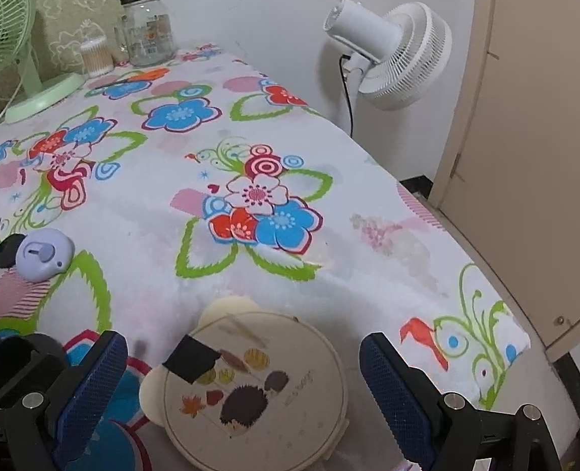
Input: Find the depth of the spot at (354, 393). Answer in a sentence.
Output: The spot at (354, 393) has a depth from the camera of 113 millimetres.
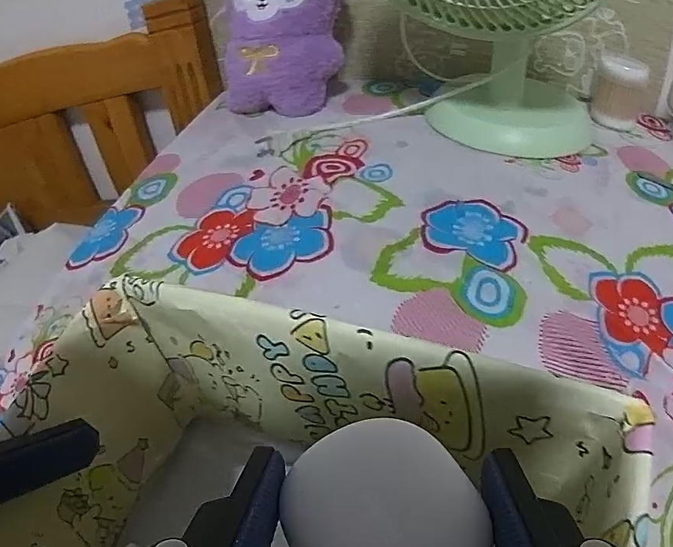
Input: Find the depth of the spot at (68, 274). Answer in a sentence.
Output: The spot at (68, 274) has a depth from the camera of 344 millimetres.
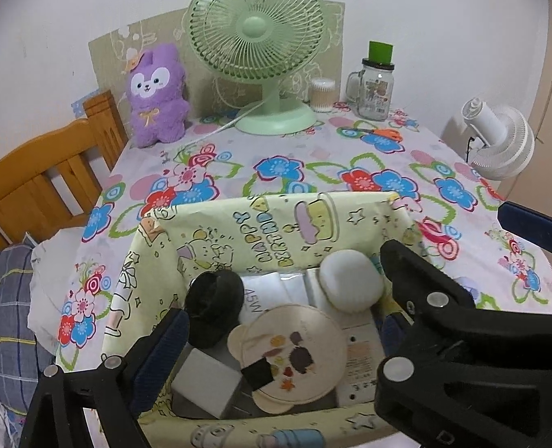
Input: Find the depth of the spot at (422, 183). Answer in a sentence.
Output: The spot at (422, 183) has a depth from the camera of 341 millimetres.
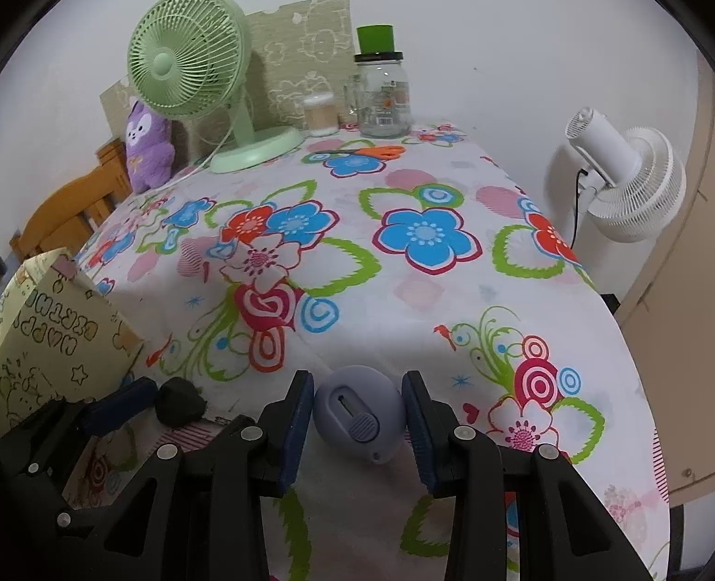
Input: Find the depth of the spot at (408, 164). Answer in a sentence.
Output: The spot at (408, 164) has a depth from the camera of 310 millimetres.
